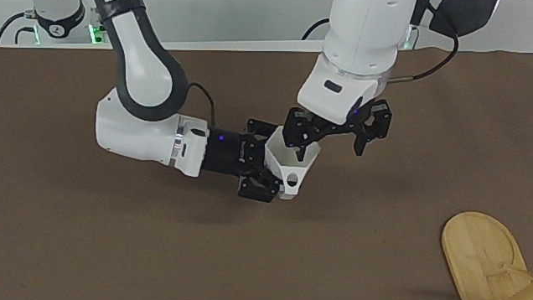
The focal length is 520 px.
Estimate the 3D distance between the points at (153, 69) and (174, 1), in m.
1.261
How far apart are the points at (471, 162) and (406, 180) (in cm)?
14.8
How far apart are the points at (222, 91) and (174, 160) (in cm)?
38.8
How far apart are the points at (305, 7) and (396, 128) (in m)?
0.964
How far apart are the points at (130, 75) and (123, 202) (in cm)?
35.8
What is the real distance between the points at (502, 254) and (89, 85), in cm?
91.1
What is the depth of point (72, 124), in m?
1.104
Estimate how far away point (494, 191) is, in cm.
102.3
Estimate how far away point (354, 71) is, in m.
0.601
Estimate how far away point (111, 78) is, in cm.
119.0
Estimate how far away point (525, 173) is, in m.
1.050
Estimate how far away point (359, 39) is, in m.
0.562
